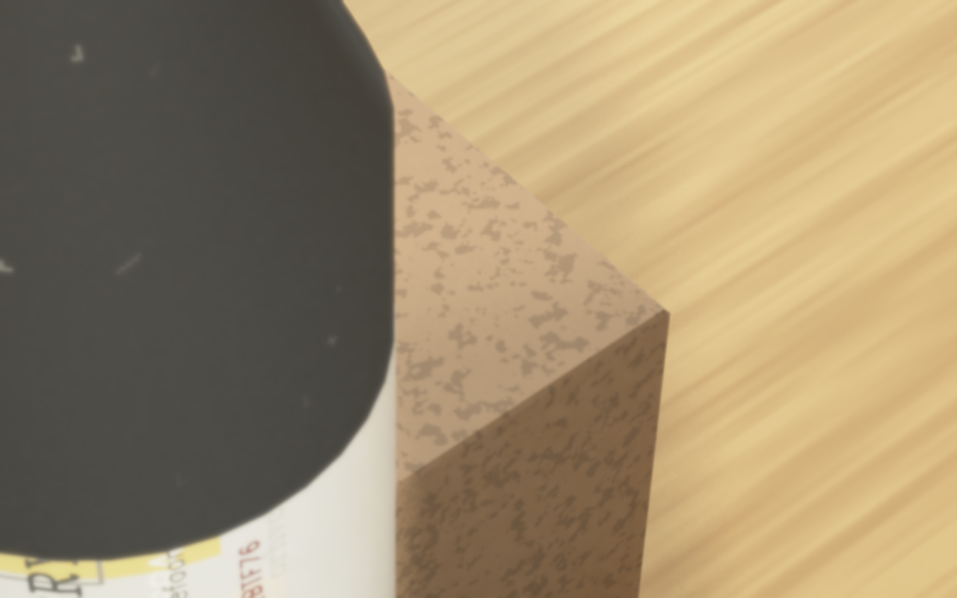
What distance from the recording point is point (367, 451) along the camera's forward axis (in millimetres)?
360

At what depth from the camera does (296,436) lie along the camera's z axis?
340mm

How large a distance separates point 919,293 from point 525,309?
0.14 meters

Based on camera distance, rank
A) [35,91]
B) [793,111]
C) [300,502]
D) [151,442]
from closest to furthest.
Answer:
[35,91] < [151,442] < [300,502] < [793,111]

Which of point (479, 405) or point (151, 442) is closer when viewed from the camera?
point (151, 442)

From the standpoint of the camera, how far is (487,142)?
0.60 meters

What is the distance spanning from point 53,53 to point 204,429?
0.05 meters

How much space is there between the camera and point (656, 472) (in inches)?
21.32

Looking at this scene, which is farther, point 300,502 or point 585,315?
point 585,315

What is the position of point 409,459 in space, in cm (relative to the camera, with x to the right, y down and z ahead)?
(-1.1, 2.5, 43.4)

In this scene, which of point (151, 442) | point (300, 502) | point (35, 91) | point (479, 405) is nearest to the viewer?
point (35, 91)

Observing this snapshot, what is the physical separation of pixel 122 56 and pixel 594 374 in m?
0.17

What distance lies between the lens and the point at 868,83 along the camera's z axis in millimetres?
614

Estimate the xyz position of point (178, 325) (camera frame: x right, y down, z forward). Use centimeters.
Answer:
(-3.3, 0.3, 31.4)

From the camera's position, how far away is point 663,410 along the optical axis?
0.55m

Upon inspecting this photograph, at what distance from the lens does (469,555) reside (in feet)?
1.51

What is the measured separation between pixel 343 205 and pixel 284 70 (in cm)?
1.9

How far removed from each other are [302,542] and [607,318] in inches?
4.34

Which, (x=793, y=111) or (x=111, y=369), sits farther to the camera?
(x=793, y=111)

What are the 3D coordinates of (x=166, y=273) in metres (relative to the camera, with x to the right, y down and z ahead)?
(-0.034, -0.003, 0.311)

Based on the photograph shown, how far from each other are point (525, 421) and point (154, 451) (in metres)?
0.13

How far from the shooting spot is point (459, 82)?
611 millimetres

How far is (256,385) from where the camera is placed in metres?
0.33
